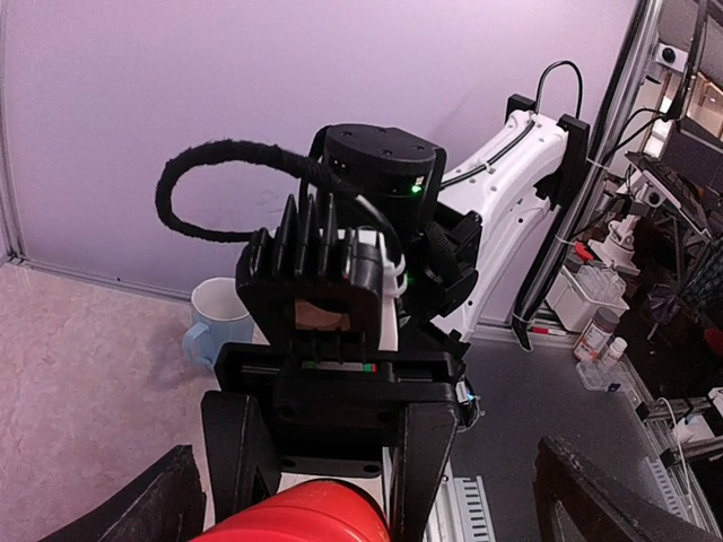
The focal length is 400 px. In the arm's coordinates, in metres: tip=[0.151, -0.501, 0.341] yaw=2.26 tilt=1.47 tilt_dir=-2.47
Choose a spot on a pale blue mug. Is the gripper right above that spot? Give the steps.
Pale blue mug: pixel (215, 315)
Going straight down, the gripper lands at: (353, 499)
Offset right in the picture ~ -0.136 m
Offset up in the picture ~ 0.319 m
Picture right, in the arm's axes = (cos(yaw), sin(yaw)) = (cos(2.26), sin(2.26)) = (-0.636, 0.772)
Picture up, in the arm's axes = (-sin(yaw), cos(yaw)) = (-0.772, -0.636)
Move = offset right * picture right + offset up * picture up = -0.136 * (-0.636, 0.772) + 0.319 * (-0.772, -0.636) = (-0.160, -0.308) m
Goal = tip + move = (0.151, -0.501) + (-0.160, -0.308) = (-0.009, -0.809) m
Length of the move = sqrt((-0.160)**2 + (-0.308)**2) = 0.347 m
Lined up (within 0.02 m)? 0.347 >= 0.02, so no
